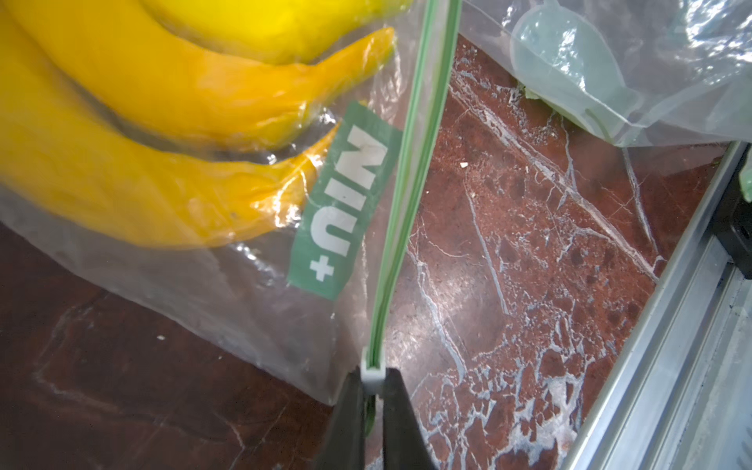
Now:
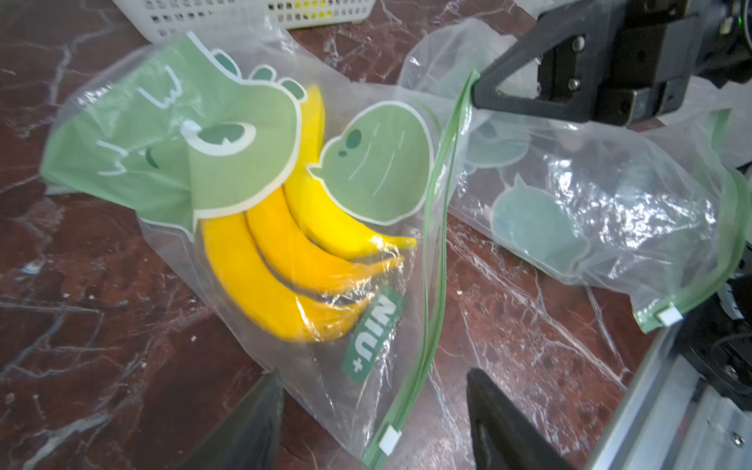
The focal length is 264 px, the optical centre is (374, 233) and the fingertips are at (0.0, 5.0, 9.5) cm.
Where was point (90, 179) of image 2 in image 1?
out of view
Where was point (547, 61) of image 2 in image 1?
out of view
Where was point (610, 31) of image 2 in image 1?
out of view
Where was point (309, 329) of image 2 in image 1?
[204, 220]
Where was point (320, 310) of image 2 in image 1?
[225, 179]
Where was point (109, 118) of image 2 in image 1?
out of view
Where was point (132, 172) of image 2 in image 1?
out of view
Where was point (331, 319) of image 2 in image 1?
[253, 192]
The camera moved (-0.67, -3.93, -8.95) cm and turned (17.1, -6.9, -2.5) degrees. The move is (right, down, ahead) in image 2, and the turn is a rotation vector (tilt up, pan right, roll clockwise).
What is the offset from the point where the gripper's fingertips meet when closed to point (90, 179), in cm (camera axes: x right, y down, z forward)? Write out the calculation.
Match in image 1: out of view, so can't triangulate
Estimated depth ~ 17.2 cm
Right of the camera ~ -18.6 cm
Down from the camera ~ -3.3 cm
From the fingertips = (right, down, depth) - fingertips = (-18.6, -3.3, 17.2) - (0.0, 5.0, 9.5) = (-18.6, -8.3, 7.7) cm
Is that point where the fingertips would close? no
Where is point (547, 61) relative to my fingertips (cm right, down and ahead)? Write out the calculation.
Match in image 1: out of view, so can't triangulate
Estimated depth ~ 18.6 cm
Right of the camera ~ 12.2 cm
Down from the camera ~ -11.4 cm
From the fingertips = (right, down, depth) - fingertips = (12.2, -11.4, 18.6) - (0.0, 5.0, 9.5) = (12.2, -16.4, 9.1) cm
Is that point where the fingertips would close? no
